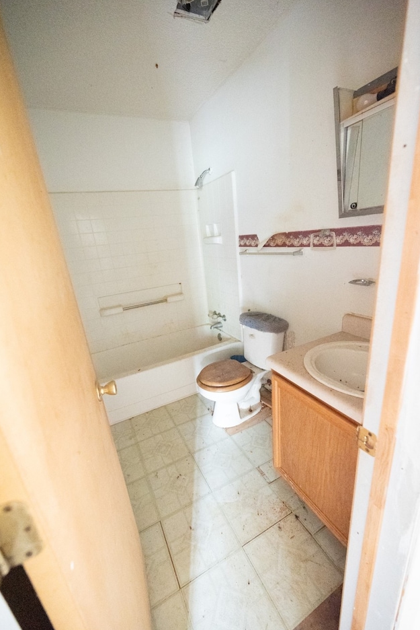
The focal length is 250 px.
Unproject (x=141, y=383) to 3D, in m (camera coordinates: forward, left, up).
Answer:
(1.93, 0.54, -0.54)

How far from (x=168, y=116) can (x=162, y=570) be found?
9.94ft

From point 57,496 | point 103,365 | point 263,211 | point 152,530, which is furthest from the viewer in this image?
point 103,365

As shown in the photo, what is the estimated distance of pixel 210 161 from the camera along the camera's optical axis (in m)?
2.12

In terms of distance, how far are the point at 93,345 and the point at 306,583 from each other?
2.18 meters

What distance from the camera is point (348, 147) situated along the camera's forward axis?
1080mm

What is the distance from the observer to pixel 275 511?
1.22 m

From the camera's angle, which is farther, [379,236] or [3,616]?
[379,236]

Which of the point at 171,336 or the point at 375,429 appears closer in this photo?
the point at 375,429

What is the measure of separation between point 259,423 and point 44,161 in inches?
103

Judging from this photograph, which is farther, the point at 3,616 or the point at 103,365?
the point at 103,365

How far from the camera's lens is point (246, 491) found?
4.35 ft

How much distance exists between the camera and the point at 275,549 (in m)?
1.08

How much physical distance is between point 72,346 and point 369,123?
134 cm

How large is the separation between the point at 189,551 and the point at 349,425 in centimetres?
94

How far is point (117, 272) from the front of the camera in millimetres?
2355

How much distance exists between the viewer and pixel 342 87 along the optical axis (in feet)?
3.55

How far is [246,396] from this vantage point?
5.89ft

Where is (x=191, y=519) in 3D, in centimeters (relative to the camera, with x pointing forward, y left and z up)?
(123, 9, -102)

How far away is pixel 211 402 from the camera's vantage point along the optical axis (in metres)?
2.08

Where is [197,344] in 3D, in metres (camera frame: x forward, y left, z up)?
(2.79, 0.14, -0.34)

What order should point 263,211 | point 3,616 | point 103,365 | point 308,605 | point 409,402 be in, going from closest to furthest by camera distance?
point 3,616, point 409,402, point 308,605, point 263,211, point 103,365

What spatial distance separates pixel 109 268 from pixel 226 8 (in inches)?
72.3
